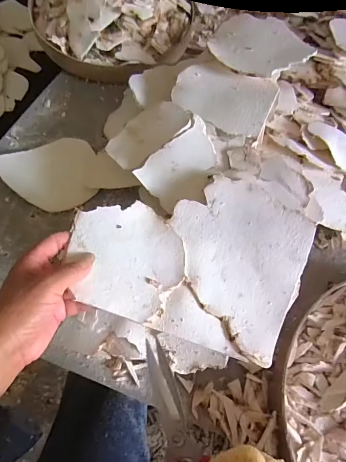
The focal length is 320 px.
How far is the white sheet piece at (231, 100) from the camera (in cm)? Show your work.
Edge pixels: (171, 90), (270, 113)
Actual span ≈ 14.4 cm
Apparent span = √((270 - 171)² + (113 - 90)²) = 102 px
Distance from the camera = focal length · actual span / apparent span = 320 · 14.4 / 102 = 45.2 cm
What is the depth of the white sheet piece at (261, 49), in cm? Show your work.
Edge pixels: (207, 47), (314, 47)
Actual span ≈ 16.6 cm
Apparent span = 314 - 207 = 107 px
Distance from the camera = focal length · actual span / apparent span = 320 · 16.6 / 107 = 49.6 cm
